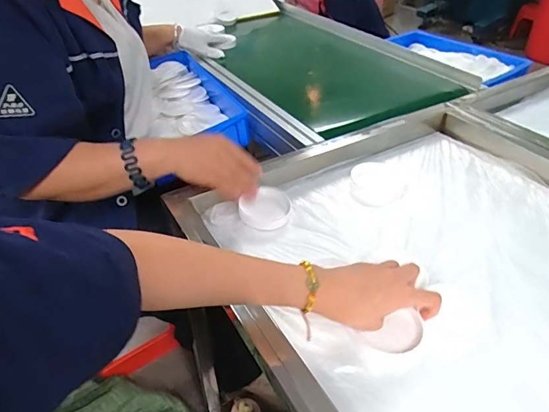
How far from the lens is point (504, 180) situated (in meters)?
0.692

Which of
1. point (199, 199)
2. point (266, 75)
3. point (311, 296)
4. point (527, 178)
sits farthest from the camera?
point (266, 75)

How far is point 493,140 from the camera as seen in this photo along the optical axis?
765 mm

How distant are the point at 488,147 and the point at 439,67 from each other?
1.016ft

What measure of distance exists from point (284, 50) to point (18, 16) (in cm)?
105.0

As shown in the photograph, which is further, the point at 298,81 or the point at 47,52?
the point at 298,81

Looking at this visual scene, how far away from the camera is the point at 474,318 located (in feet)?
1.581

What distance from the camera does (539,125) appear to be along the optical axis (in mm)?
880

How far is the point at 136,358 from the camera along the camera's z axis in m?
1.087

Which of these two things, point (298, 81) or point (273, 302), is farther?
point (298, 81)

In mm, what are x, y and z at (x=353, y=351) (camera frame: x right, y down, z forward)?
(85, 157, 443)

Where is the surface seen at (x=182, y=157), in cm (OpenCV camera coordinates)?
(-13.2, -7.0, 58.2)

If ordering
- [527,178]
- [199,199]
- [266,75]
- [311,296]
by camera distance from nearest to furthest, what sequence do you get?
1. [311,296]
2. [199,199]
3. [527,178]
4. [266,75]

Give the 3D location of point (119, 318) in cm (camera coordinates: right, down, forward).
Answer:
(-10.7, 7.7, 27.8)

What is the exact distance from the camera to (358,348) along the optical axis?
0.445 m

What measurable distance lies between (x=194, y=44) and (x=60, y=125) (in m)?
0.611

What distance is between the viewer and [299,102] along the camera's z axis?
1.616 m

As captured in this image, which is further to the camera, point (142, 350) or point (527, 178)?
point (142, 350)

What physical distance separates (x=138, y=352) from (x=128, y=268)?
88.1cm

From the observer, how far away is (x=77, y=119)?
0.569 m

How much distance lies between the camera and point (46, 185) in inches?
21.62

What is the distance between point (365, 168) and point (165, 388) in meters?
0.832

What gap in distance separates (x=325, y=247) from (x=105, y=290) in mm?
361
